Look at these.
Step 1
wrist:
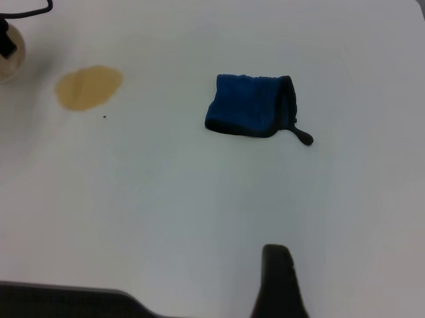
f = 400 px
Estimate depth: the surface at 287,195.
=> 52.3 centimeters
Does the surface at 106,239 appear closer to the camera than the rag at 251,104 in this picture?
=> Yes
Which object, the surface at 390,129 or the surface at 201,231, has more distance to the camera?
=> The surface at 390,129
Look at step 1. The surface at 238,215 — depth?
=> 50.7 centimeters
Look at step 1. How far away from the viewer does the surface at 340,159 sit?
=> 55.5 centimeters
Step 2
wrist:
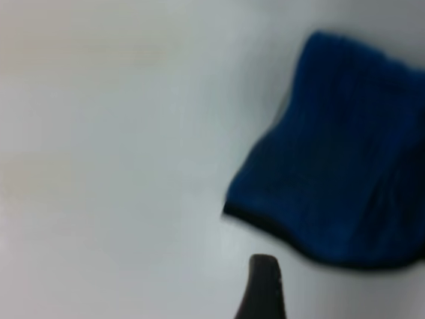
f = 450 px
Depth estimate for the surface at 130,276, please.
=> 26.3 centimeters
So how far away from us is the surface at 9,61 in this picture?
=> 21.2 centimeters
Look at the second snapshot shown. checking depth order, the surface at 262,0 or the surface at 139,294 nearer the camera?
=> The surface at 262,0
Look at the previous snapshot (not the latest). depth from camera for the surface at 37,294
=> 45.3 centimeters
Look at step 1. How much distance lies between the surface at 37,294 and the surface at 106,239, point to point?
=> 9.3 centimeters
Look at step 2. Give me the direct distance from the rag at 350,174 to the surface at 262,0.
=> 9.0 centimeters
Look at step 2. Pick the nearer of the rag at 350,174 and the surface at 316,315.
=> The rag at 350,174
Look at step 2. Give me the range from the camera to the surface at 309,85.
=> 20.9 centimeters
